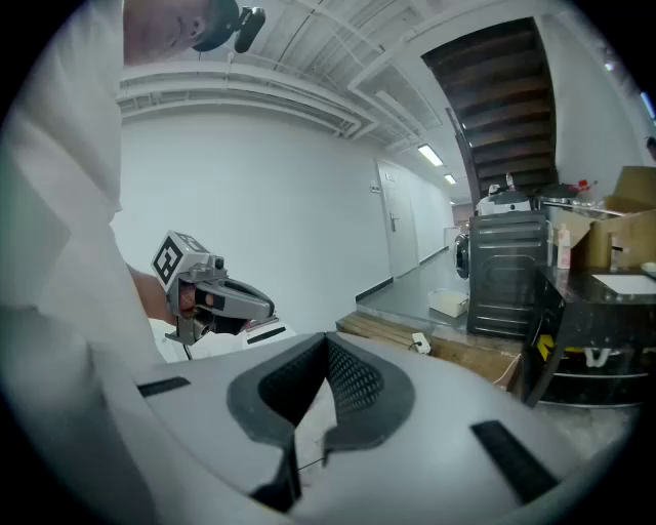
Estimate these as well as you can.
Estimate the camera's range to the basket at pixel (448, 303). No need to be exact. Spell it out. -> Four feet.
How much more remote from the camera is the spot at (379, 185) than the spot at (240, 198)? No need to be exact. Spell it out. -> Four feet.
How far is the spot at (240, 198) located from the basket at pixel (448, 303)? No need to be exact. Spell it out. -> Seven feet.
Looking at this photo, what's the depth of the spot at (218, 160)? No need to be exact. Spell it out. -> Three feet.
Give me the direct distance from the spot at (379, 185) to the spot at (391, 240). No need to be exact. Spell it out. -> Three feet.
